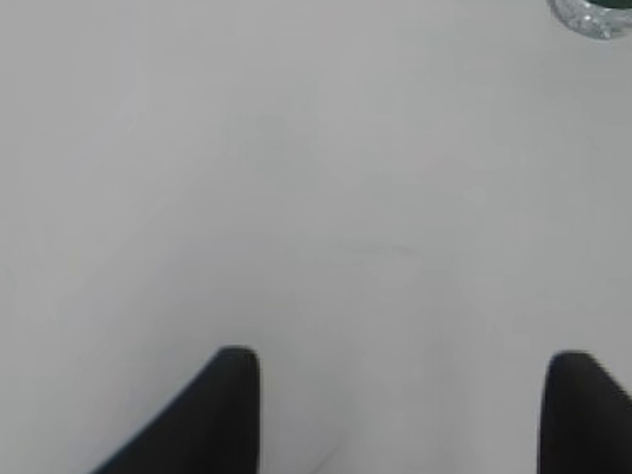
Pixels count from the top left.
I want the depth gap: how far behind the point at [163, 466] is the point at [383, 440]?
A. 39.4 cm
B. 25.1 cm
B. 25.1 cm
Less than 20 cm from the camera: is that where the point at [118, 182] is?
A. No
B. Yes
A. No
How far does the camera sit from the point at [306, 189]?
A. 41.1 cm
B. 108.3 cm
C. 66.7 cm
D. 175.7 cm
A. 41.1 cm
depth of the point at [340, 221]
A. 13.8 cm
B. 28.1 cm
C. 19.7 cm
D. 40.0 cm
D. 40.0 cm
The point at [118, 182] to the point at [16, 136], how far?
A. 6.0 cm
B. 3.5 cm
A. 6.0 cm
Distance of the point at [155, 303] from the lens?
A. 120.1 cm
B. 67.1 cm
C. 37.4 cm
C. 37.4 cm
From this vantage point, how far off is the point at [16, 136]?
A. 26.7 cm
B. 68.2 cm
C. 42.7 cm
C. 42.7 cm
